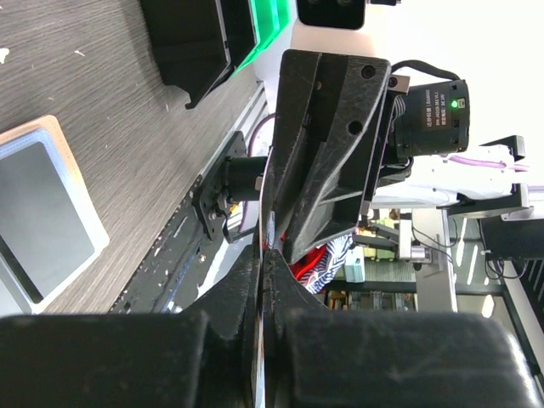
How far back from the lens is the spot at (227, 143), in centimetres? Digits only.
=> 55.3
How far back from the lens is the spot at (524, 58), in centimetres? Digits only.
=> 64.3
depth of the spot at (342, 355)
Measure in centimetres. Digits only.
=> 3.1
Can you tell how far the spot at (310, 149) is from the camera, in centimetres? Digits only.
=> 20.2
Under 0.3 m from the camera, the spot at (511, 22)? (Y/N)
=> N.
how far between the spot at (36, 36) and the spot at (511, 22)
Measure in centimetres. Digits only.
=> 69.7
